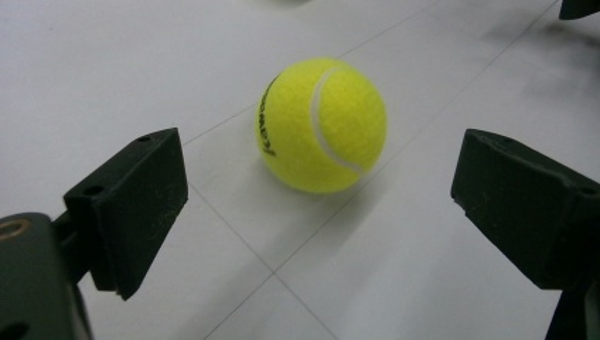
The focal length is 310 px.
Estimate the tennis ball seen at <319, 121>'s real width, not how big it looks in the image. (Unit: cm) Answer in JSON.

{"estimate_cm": 6.0}

